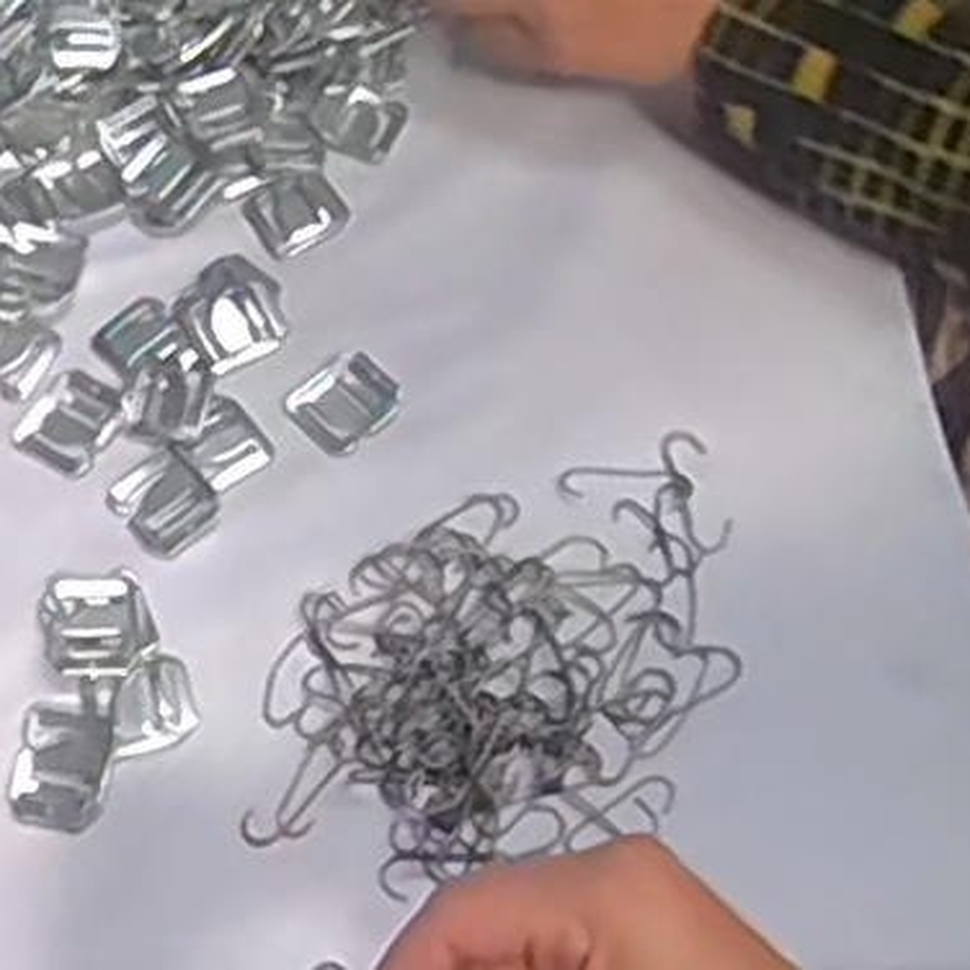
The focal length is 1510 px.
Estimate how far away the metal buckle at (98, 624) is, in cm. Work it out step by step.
Edges: (38, 624), (155, 625)
Actual size ~ 3.9 cm
Apparent size = sqrt((155 - 38)**2 + (625 - 624)**2) = 117 px
Distance from the camera = focal length * actual size / apparent size = 1510 * 3.9 / 117 = 50.3 cm
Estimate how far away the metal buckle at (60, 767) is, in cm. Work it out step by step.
Edges: (74, 701), (49, 830)
Actual size ~ 4.1 cm
Apparent size = sqrt((74 - 49)**2 + (830 - 701)**2) = 131 px
Distance from the camera = focal length * actual size / apparent size = 1510 * 4.1 / 131 = 47.3 cm
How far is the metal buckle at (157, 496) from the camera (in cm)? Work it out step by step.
Edges: (132, 468), (193, 544)
Actual size ~ 3.3 cm
Apparent size = sqrt((193 - 132)**2 + (544 - 468)**2) = 97 px
Distance from the camera = focal length * actual size / apparent size = 1510 * 3.3 / 97 = 51.4 cm
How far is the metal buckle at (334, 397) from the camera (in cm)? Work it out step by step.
Edges: (305, 435), (386, 371)
Actual size ~ 3.7 cm
Apparent size = sqrt((386 - 305)**2 + (435 - 371)**2) = 103 px
Distance from the camera = focal length * actual size / apparent size = 1510 * 3.7 / 103 = 54.2 cm
